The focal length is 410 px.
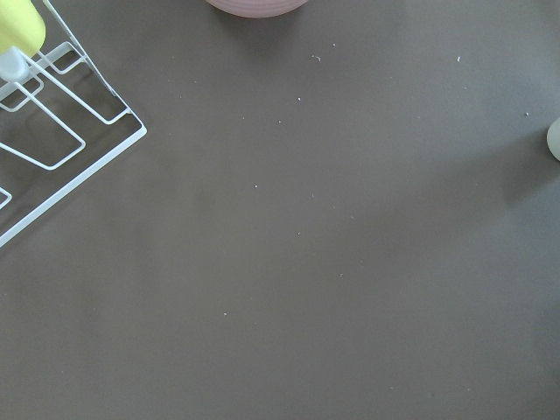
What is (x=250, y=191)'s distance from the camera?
42.6 centimetres

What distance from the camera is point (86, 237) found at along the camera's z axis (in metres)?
0.406

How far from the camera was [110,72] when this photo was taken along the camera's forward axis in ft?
1.456

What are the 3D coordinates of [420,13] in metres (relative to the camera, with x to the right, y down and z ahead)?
(0.167, -0.237, 0.484)

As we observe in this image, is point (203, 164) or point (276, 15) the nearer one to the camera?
point (203, 164)

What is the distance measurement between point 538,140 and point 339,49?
0.816 ft

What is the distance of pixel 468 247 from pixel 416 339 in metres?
0.113

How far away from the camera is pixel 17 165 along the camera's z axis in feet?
1.364

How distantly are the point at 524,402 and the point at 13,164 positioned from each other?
56.7 centimetres

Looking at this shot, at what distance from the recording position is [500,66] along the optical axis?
1.564ft

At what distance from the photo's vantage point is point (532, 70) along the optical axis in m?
0.478

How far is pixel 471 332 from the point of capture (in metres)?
0.410

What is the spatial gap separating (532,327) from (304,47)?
38.6 cm

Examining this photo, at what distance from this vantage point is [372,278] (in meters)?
0.415

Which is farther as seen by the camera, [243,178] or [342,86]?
[342,86]

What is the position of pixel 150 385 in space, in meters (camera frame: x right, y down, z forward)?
(-0.122, 0.162, 0.381)

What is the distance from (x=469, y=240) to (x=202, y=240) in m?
0.279

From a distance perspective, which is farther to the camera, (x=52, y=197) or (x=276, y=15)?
(x=276, y=15)

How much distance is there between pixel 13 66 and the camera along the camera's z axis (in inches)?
10.62

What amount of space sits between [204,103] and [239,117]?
41mm

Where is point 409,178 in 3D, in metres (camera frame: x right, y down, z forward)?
(0.139, -0.036, 0.440)
